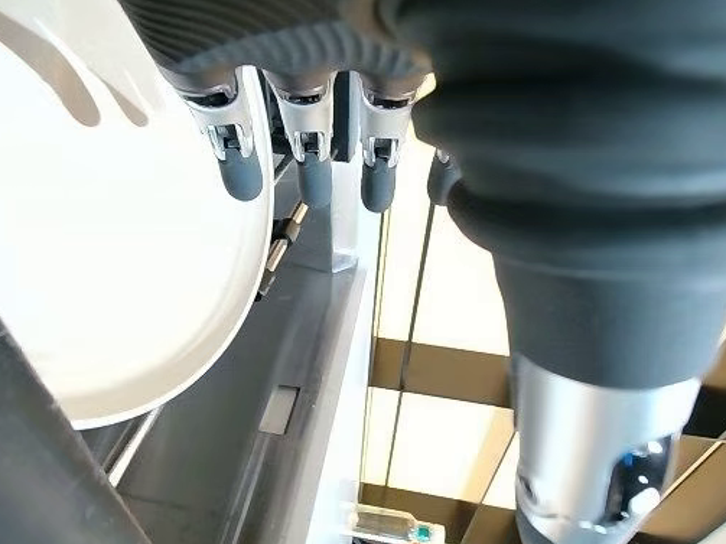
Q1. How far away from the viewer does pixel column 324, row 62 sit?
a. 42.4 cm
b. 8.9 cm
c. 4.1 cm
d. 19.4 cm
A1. b

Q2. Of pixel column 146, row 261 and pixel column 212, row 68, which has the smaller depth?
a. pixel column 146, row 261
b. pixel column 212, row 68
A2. b

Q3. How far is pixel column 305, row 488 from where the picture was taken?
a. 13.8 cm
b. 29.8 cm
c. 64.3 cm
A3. b

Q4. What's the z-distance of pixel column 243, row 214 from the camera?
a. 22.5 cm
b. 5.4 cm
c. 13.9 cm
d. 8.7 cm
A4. a

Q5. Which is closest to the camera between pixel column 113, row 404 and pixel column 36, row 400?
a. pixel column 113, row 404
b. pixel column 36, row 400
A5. b

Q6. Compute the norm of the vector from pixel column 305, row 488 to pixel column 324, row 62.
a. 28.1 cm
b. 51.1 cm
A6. a

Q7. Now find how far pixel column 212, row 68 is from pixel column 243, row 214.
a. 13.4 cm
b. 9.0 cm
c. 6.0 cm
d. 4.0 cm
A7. a

